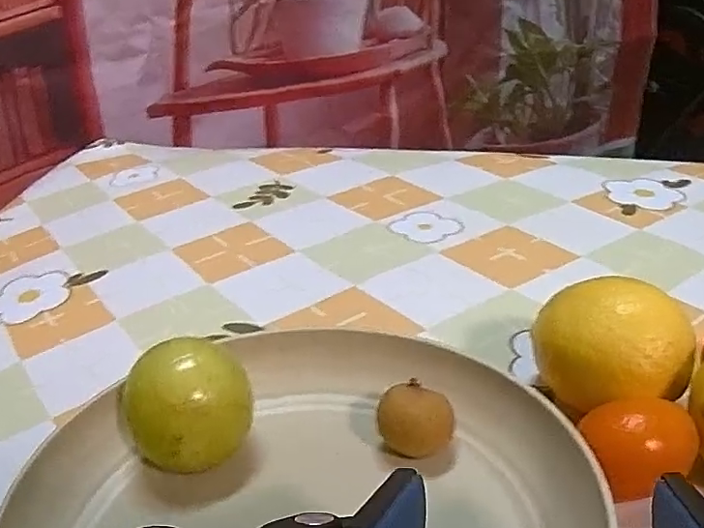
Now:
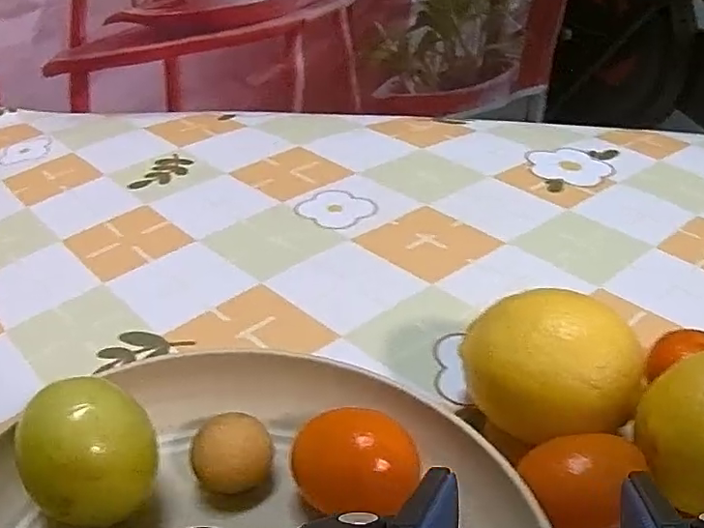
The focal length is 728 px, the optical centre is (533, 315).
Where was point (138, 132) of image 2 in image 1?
[242, 163]
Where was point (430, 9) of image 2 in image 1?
[519, 62]
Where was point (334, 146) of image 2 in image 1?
[424, 176]
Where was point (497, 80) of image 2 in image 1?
[586, 132]
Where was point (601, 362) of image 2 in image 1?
[654, 334]
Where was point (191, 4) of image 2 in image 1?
[289, 54]
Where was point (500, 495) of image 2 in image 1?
[559, 448]
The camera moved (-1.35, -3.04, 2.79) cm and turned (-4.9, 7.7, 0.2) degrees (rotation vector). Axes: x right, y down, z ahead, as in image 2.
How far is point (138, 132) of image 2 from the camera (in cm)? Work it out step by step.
In image 1: (242, 163)
Lens distortion: too large to triangulate
Depth by eye ≈ 43.6 cm
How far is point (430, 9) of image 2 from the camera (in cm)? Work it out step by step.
In image 1: (519, 62)
Lens distortion: too large to triangulate
Depth by eye ≈ 108.1 cm
